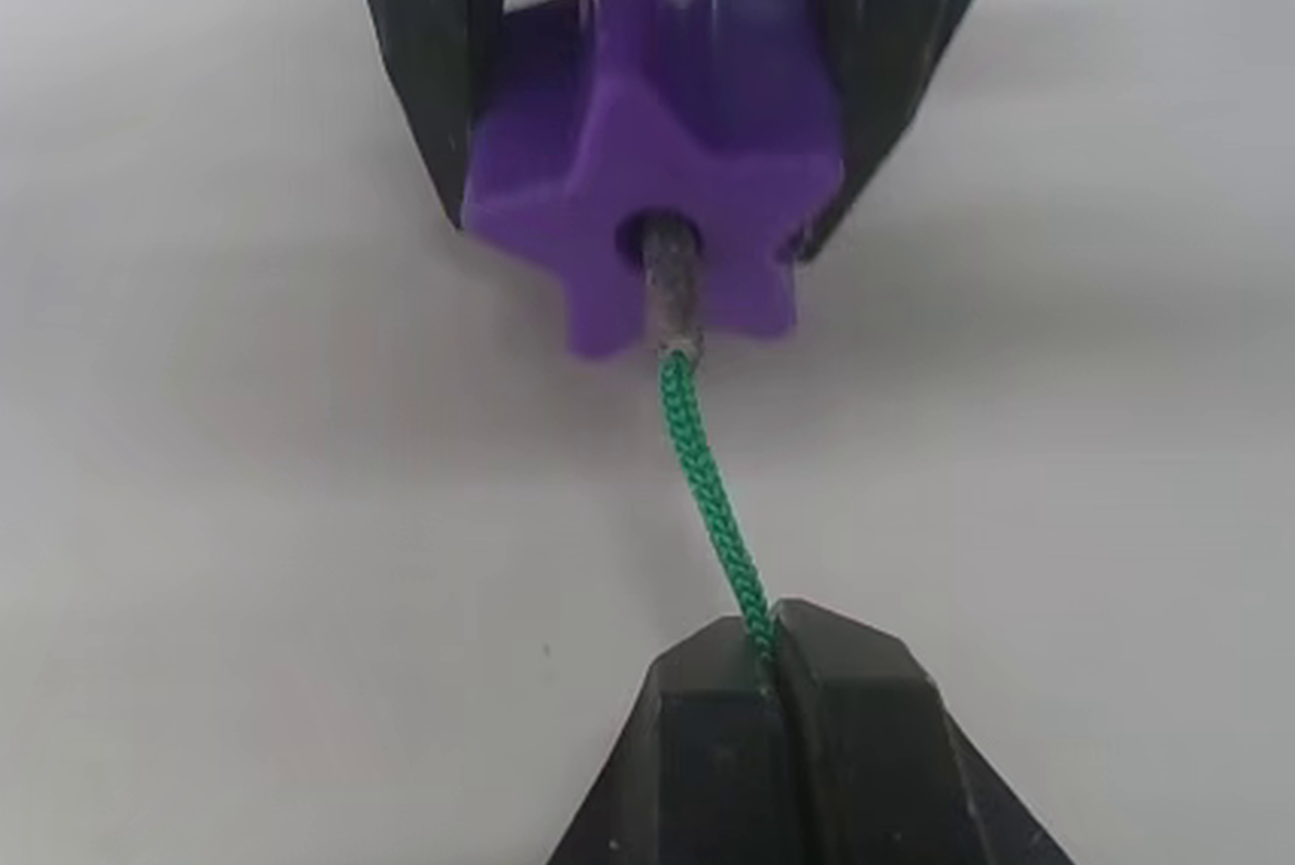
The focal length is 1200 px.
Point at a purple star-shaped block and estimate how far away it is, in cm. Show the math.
Position in the image: (668, 89)
Opposite edges: (493, 80), (832, 193)
Span in pixels = sqrt((832 - 493)^2 + (193 - 80)^2) = 357 px
Actual span ≈ 3.1 cm
Distance from the camera = focal length * actual span / span in pixels = 1200 * 3.1 / 357 = 10.4 cm
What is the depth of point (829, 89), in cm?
10.0
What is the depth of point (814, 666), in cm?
8.0
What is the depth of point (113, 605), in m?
0.114
